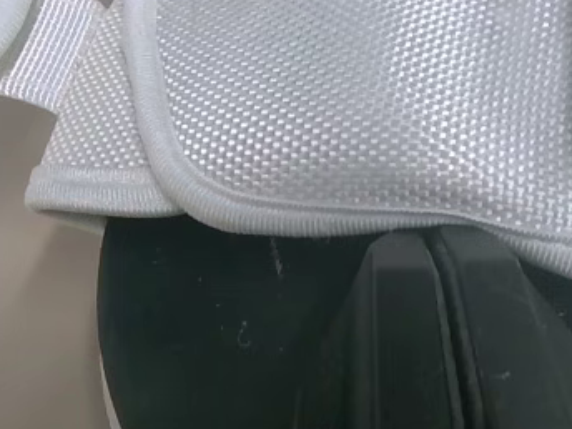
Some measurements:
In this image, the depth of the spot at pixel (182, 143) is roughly 108mm.
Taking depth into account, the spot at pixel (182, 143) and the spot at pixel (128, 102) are 19mm apart.
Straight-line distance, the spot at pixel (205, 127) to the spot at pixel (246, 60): 14mm.
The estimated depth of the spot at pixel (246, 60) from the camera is 112mm.
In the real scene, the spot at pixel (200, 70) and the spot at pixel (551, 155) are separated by 60mm, point to point.
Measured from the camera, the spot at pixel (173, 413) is 101mm away.
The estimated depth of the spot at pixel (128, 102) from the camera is 121mm.
